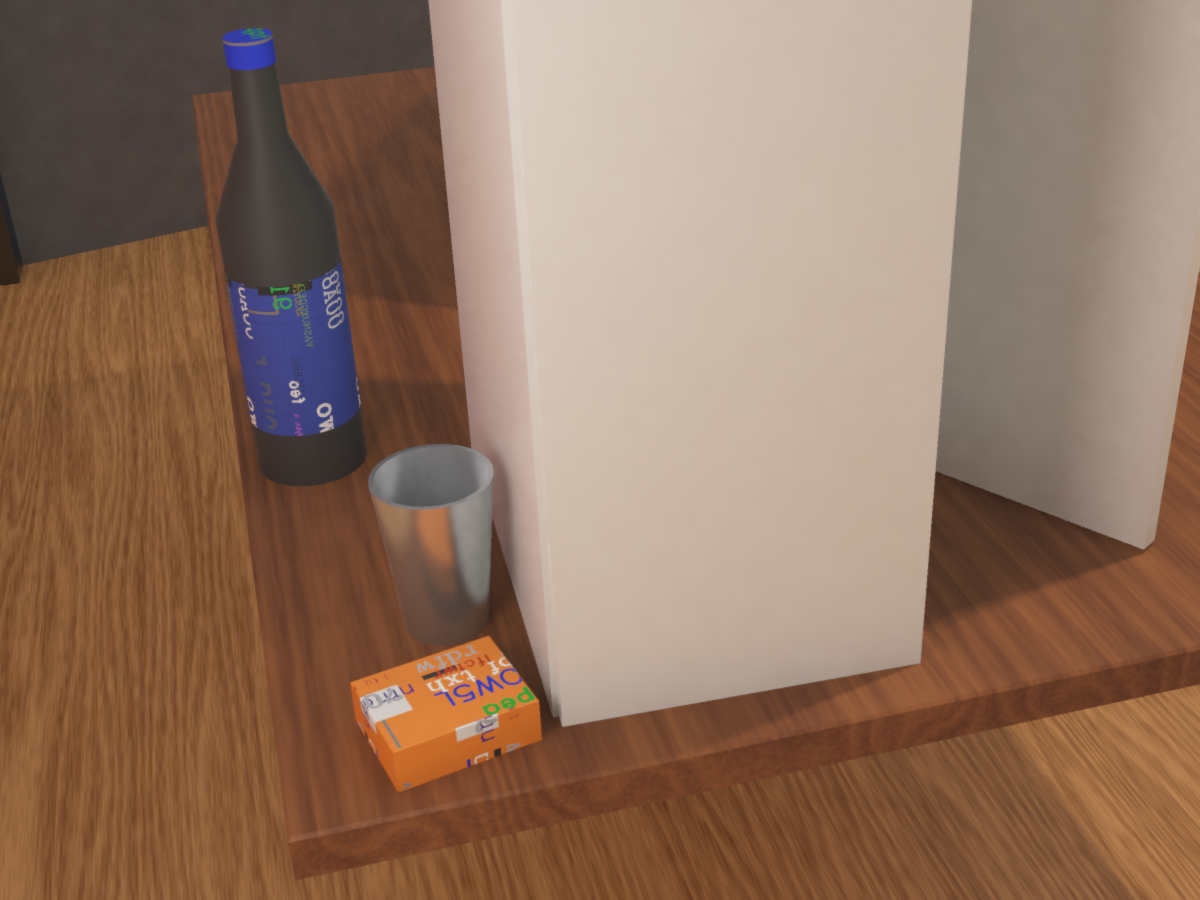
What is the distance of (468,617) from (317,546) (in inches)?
5.96

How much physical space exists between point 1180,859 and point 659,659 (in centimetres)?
101.3

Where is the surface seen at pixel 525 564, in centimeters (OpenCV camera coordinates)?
(-4.2, 6.4, 88.9)

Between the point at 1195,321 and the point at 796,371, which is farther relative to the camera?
the point at 1195,321

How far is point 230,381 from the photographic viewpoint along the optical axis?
122.6 centimetres

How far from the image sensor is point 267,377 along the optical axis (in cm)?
104.6

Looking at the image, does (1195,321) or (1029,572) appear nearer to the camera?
(1029,572)

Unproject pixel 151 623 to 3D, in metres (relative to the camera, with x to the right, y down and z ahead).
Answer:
(-0.584, 0.226, 2.059)

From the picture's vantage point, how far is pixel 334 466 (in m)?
1.086

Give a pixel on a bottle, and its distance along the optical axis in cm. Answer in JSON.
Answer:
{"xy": [285, 286], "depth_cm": 101.1}

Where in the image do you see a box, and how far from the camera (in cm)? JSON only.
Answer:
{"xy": [445, 712], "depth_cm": 83.0}

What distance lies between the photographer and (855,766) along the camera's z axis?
5.811ft

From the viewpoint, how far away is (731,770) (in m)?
0.849

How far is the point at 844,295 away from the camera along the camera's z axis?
30.10 inches

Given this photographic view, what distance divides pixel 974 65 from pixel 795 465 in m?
0.283

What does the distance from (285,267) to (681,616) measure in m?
0.358

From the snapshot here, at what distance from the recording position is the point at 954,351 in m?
1.013

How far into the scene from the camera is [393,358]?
1.247m

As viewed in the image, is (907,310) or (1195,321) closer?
(907,310)
